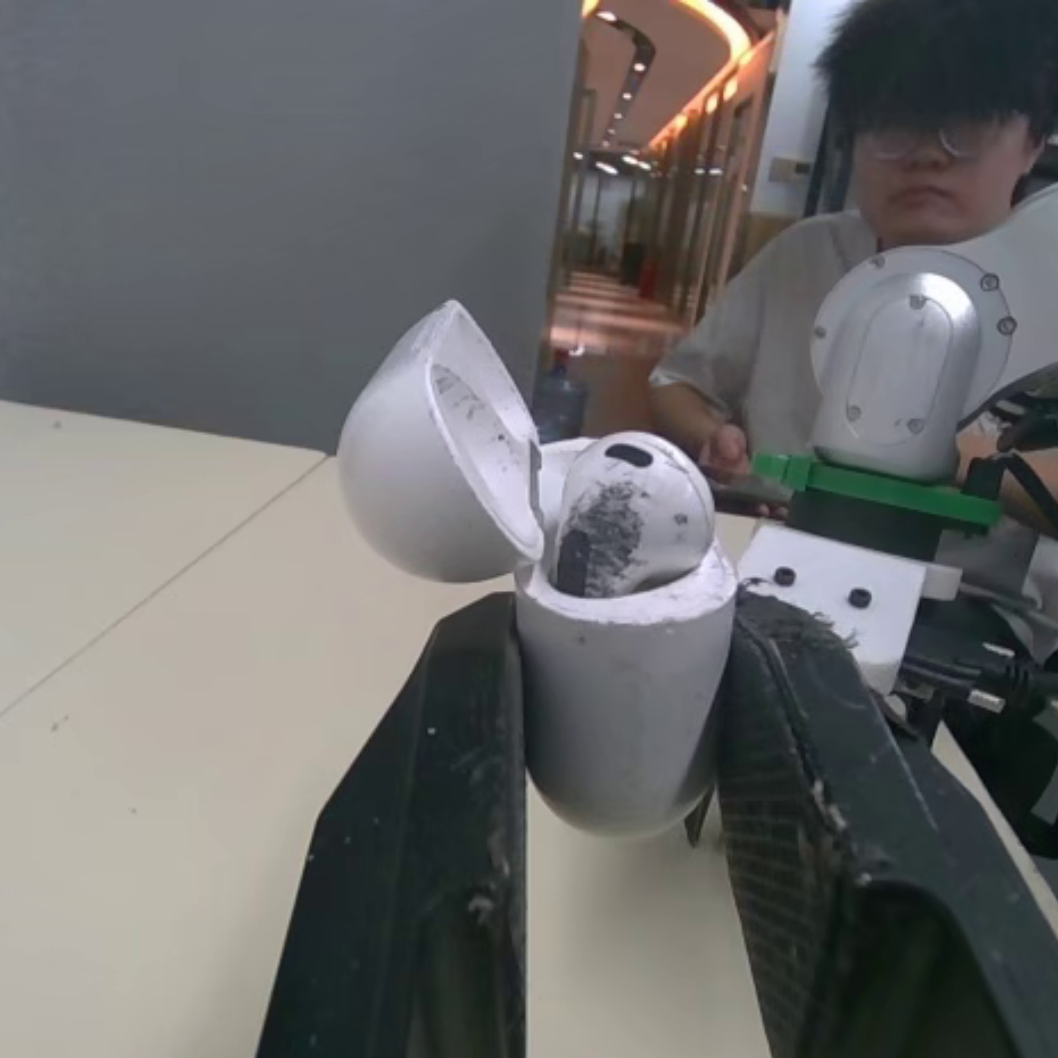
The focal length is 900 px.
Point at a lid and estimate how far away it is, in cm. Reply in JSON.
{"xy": [437, 442], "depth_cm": 7.5}
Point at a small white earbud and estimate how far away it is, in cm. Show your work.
Pixel: (635, 529)
Edge pixels: (633, 433), (633, 592)
Apparent size = 592 - 433 = 159 px
True size: about 1.4 cm
Depth = focal length * true size / apparent size = 900 * 1.4 / 159 = 7.9 cm
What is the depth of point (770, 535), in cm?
25.1
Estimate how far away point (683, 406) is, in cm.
95.3
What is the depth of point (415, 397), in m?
0.076
